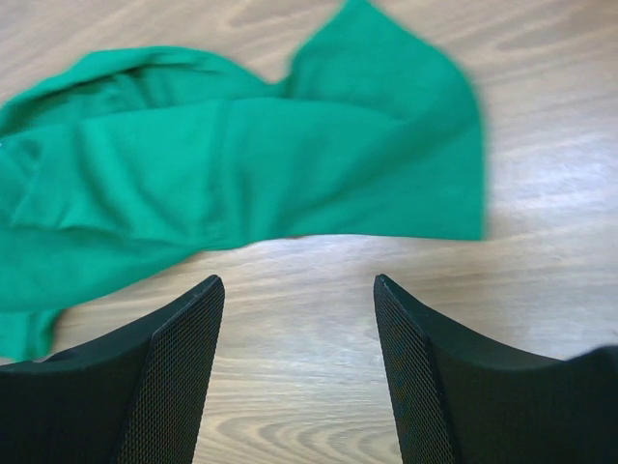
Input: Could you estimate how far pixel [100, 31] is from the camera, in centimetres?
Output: 31.1
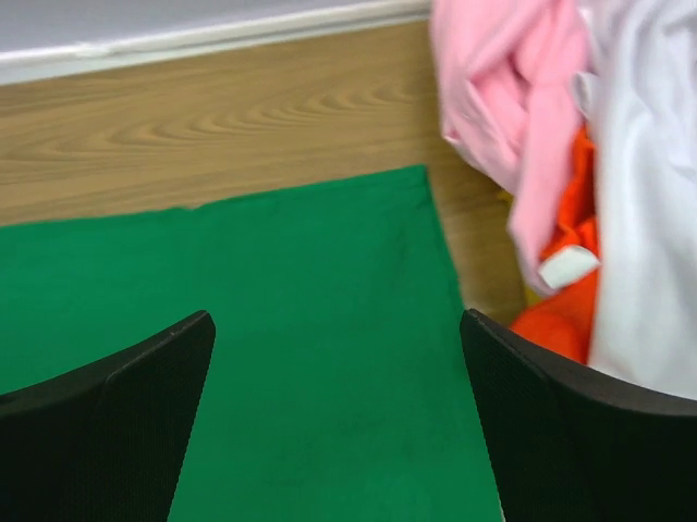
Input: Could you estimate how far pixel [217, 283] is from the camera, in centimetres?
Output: 31.1
